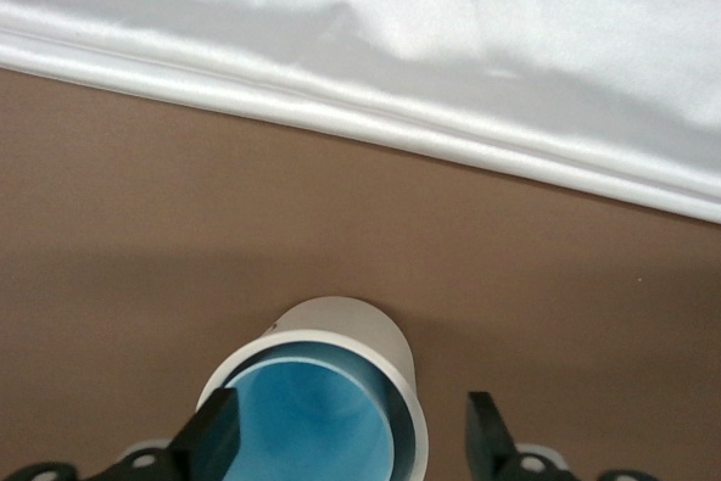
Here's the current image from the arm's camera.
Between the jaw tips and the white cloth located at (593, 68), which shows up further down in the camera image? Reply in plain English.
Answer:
The jaw tips are further down in the camera image.
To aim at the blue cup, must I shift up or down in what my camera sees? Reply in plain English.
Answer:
Move down in the image.
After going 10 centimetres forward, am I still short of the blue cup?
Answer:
no
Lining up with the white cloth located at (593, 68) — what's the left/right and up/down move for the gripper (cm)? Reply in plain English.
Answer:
Go 11.8 centimetres right and 14.4 centimetres up.
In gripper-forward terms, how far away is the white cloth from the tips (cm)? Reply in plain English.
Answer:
8.9 centimetres forward.
